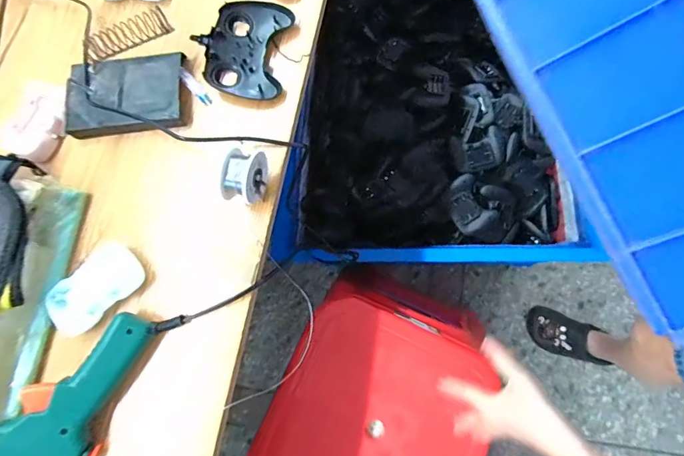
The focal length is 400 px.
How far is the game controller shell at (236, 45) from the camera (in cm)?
47.4
